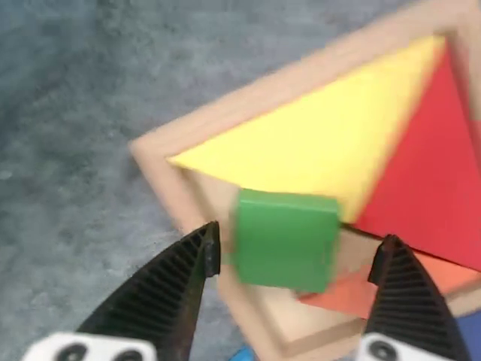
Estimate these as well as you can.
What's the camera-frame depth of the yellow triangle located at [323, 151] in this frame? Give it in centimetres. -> 11.8 centimetres.
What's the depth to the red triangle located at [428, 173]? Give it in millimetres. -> 122 millimetres.
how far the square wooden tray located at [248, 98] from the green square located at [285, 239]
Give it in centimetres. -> 5.1 centimetres.
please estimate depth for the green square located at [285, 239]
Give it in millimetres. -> 121 millimetres.
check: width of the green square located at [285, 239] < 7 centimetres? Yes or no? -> Yes.
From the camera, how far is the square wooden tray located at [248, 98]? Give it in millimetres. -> 112 millimetres.
